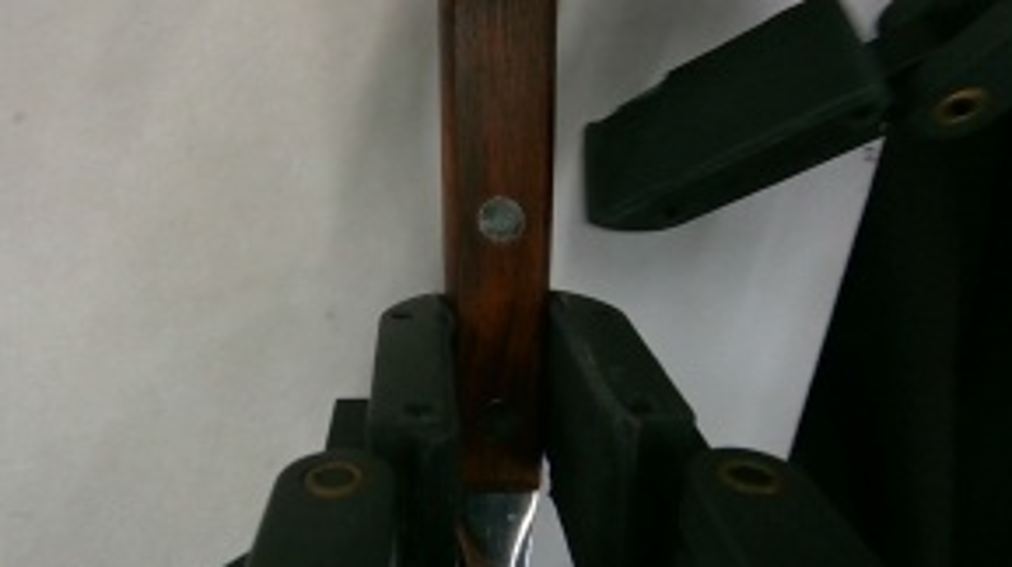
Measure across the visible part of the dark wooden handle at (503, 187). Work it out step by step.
Physical span ≈ 1.2 cm
Edges: (446, 187), (551, 187)
Span in pixels = 551 - 446 = 105 px
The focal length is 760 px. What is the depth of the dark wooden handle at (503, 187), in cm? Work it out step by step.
Distance from the camera = focal length * physical span / span in pixels = 760 * 1.2 / 105 = 8.7 cm
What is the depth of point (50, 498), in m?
0.114
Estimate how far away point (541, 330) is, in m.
0.088
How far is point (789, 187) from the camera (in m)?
0.142
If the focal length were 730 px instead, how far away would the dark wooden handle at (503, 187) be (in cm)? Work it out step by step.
Distance from the camera = focal length * physical span / span in pixels = 730 * 1.2 / 105 = 8.3 cm
